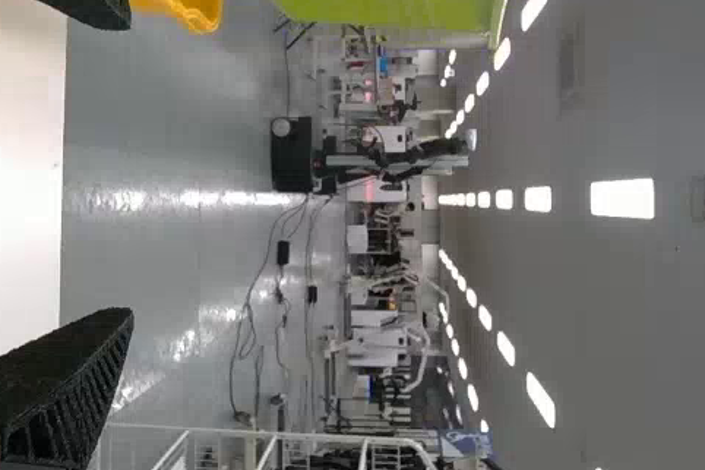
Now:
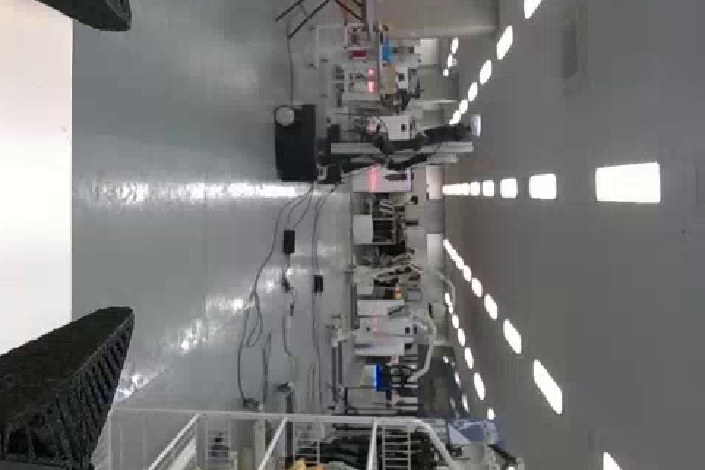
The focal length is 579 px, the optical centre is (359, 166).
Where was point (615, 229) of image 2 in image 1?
[609, 244]
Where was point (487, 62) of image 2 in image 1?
[484, 73]
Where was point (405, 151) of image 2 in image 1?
[401, 164]
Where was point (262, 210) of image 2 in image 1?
[257, 220]
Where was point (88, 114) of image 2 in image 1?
[84, 127]
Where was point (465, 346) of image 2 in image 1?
[459, 356]
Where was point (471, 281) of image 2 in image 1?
[466, 292]
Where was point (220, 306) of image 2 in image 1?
[213, 318]
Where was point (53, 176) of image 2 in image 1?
[45, 208]
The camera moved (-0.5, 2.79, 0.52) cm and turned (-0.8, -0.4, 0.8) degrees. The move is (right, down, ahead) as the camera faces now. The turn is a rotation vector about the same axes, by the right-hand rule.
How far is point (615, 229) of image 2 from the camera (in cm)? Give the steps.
Same point in image 1: (609, 244)
Lens distortion: small
With the camera's turn undone = (609, 244) rotated by (0.8, 0.4, -0.8) degrees = (614, 232)
Parallax in y = 232 - 229 = 3 px, too small to triangulate
Depth ~ 456.4 cm
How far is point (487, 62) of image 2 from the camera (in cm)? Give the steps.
Same point in image 1: (484, 73)
Lens distortion: small
With the camera's turn undone = (484, 73) rotated by (0.8, 0.4, -0.8) degrees = (487, 63)
Parallax in y = 63 - 62 = 1 px, too small to triangulate
Depth ~ 844.4 cm
